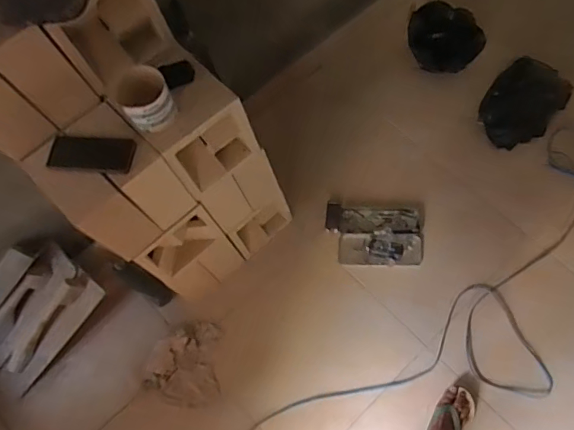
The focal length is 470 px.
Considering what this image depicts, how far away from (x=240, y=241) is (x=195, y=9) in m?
0.638

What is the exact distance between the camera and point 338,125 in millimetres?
1698

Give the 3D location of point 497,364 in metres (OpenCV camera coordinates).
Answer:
(0.597, 0.425, 1.230)

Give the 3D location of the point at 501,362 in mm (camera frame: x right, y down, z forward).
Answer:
(610, 419, 1231)

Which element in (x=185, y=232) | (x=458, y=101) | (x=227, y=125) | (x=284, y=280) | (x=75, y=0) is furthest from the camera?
(x=458, y=101)

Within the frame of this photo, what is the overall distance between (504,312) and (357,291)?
17.66 inches

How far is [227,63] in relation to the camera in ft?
5.312

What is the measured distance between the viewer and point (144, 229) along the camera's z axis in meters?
1.126

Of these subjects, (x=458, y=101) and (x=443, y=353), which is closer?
(x=443, y=353)

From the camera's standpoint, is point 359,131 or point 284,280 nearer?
point 284,280

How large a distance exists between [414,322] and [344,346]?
22.3cm

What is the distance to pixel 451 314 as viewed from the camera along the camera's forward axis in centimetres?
133.9

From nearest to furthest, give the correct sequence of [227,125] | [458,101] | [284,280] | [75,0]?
[75,0]
[227,125]
[284,280]
[458,101]

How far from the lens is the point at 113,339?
1.510 m

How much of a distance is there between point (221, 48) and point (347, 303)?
2.839ft

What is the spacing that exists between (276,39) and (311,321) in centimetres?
95.8

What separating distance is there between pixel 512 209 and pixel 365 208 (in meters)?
0.482

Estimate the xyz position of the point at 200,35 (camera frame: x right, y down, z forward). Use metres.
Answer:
(-0.225, -0.502, 1.477)

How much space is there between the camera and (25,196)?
153.0cm

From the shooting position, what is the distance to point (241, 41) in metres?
1.615

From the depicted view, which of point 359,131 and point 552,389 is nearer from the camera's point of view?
point 552,389

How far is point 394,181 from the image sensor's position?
157.7 centimetres

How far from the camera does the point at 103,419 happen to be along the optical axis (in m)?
1.463
